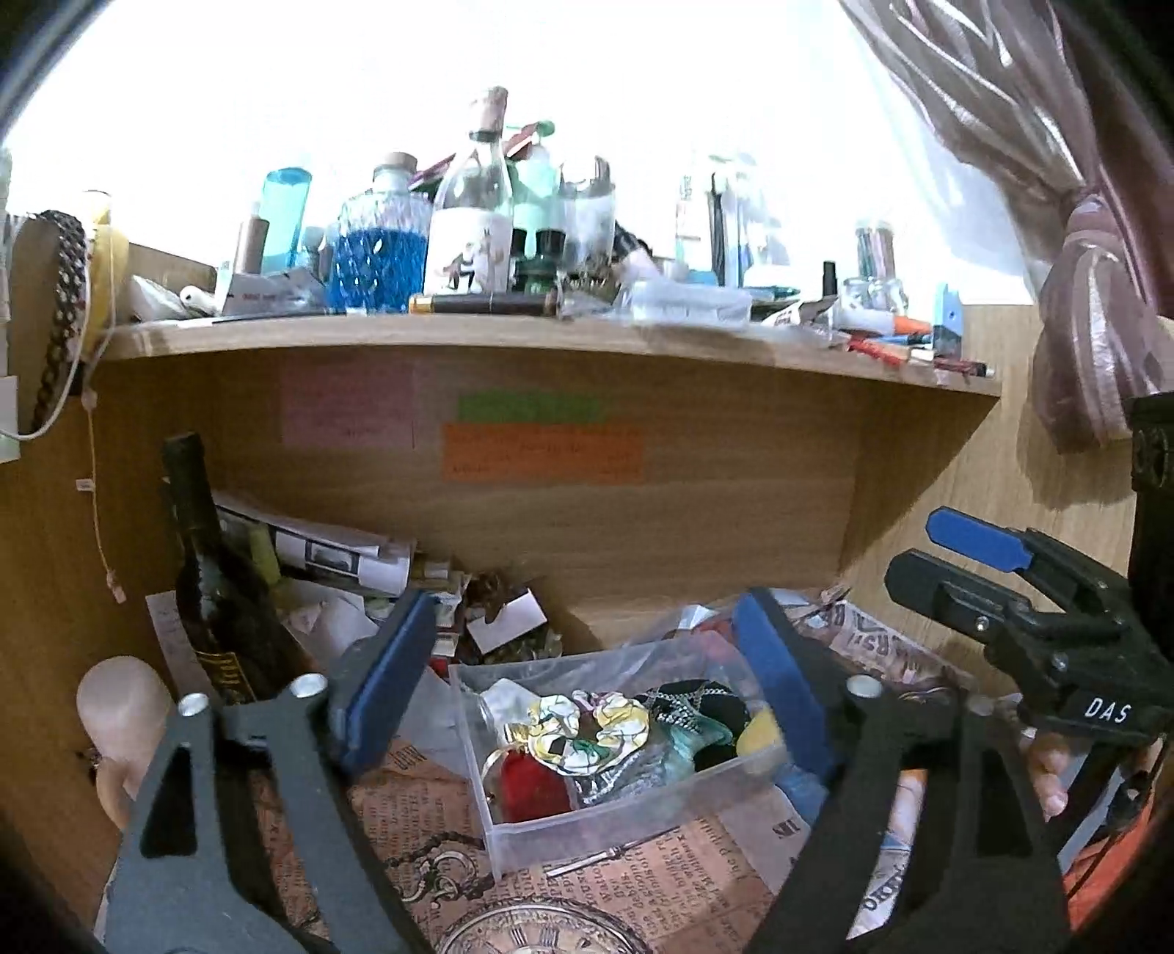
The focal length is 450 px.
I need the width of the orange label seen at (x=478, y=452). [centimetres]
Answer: 5.8 centimetres
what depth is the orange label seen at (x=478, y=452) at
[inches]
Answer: 17.2 inches
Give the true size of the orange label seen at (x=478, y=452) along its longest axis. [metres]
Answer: 0.204 metres
